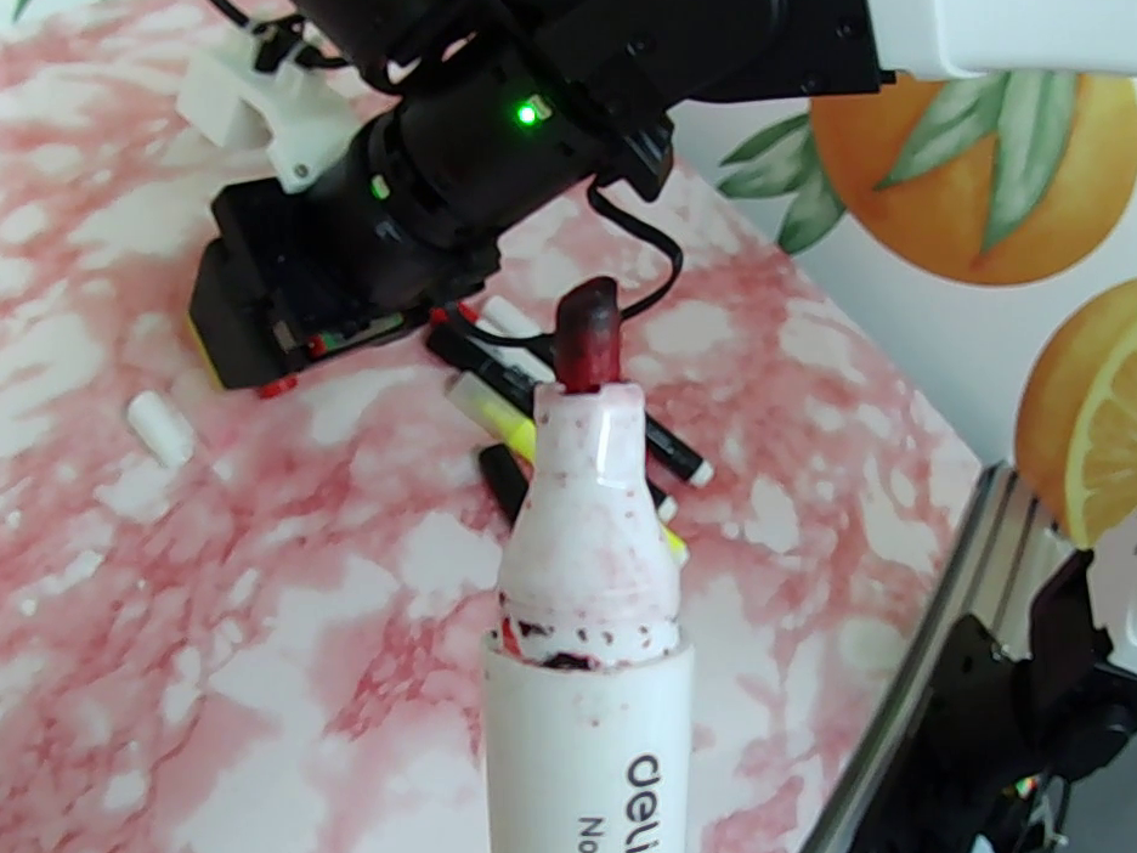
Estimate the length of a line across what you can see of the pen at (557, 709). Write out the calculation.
Actual span: about 1.5 cm
Opposite edges: (484, 709), (690, 709)
Span in pixels = 690 - 484 = 206 px
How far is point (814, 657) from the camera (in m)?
0.404
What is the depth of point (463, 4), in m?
0.187
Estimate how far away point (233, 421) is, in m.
0.318
